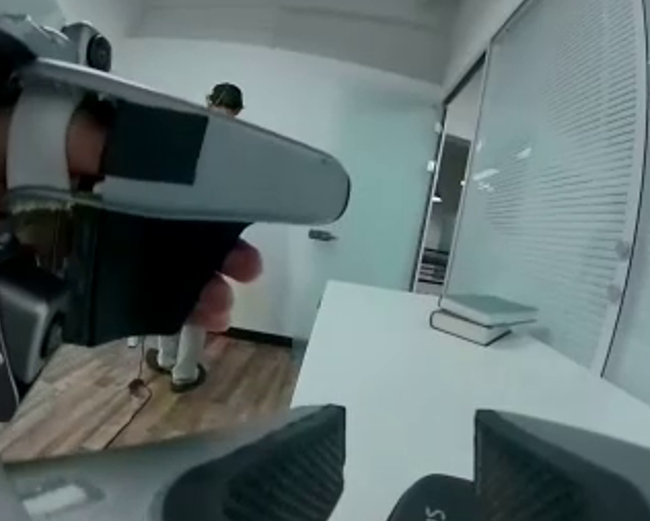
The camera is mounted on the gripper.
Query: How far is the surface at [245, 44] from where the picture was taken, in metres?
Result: ~2.593 metres
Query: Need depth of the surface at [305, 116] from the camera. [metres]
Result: ~2.571 metres
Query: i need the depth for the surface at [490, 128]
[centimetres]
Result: ~134.3 centimetres
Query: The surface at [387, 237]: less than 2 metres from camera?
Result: no
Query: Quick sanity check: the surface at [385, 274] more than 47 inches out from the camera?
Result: yes
